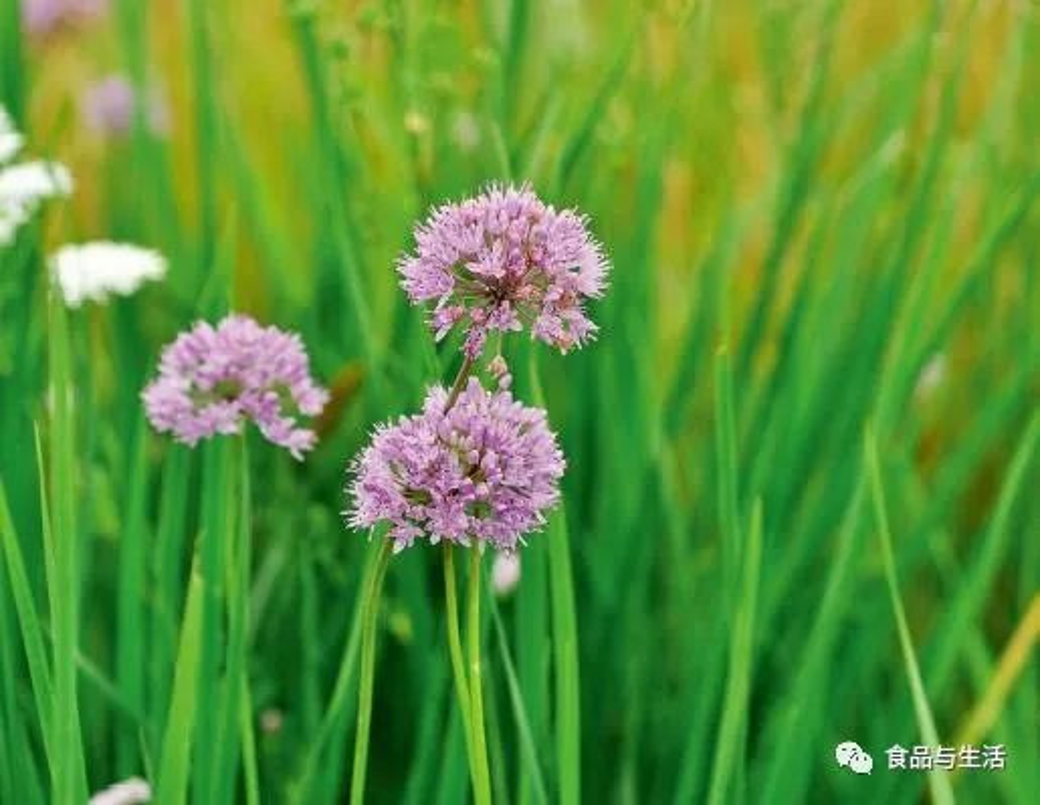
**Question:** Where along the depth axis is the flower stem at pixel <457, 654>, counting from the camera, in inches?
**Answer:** 18.2 in

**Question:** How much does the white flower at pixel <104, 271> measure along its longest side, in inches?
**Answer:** 1.1 in

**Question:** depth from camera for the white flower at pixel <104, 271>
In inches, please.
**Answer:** 25.5 in

